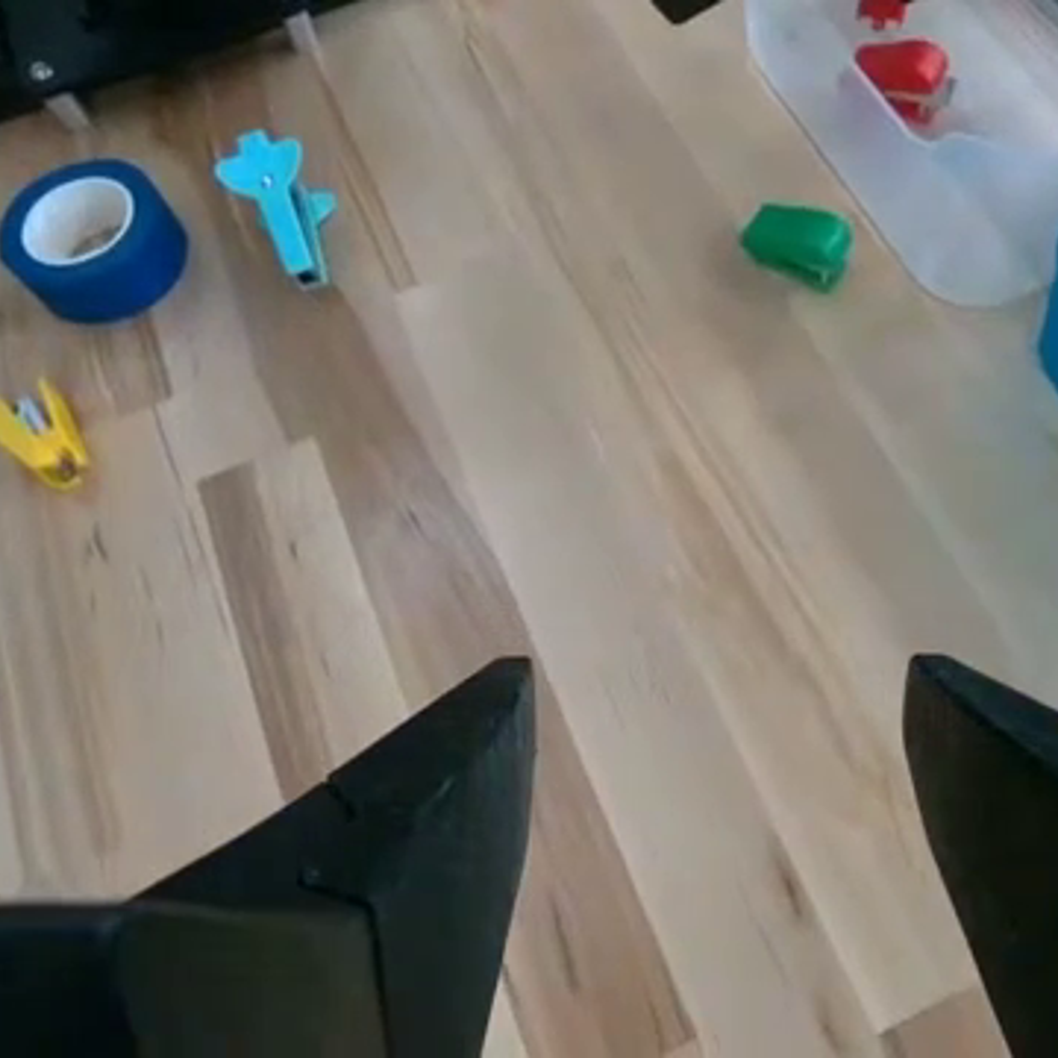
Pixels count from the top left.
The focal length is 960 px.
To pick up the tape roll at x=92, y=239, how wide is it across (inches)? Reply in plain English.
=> Width-wise, the tape roll at x=92, y=239 comes in at 2.7in.
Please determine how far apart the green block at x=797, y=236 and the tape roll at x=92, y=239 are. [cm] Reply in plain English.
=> A straight line from the green block at x=797, y=236 to the tape roll at x=92, y=239 would be 28.0cm long.
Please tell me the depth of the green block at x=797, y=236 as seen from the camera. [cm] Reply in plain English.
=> The range from the camera to the green block at x=797, y=236 is 34.8cm.
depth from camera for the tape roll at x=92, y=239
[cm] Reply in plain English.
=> The z-distance from the camera to the tape roll at x=92, y=239 is 38.0cm.
